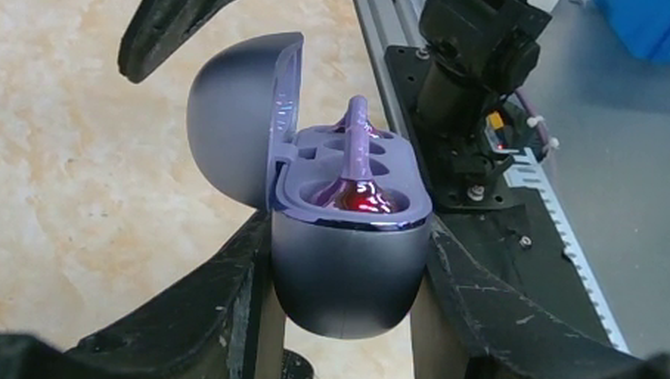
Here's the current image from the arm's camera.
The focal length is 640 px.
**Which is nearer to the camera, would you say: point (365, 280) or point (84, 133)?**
Point (365, 280)

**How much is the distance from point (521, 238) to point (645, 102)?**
11.6 inches

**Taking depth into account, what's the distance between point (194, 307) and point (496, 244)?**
16.6 inches

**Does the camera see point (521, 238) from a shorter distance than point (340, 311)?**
No

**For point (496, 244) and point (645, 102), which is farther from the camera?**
Point (645, 102)

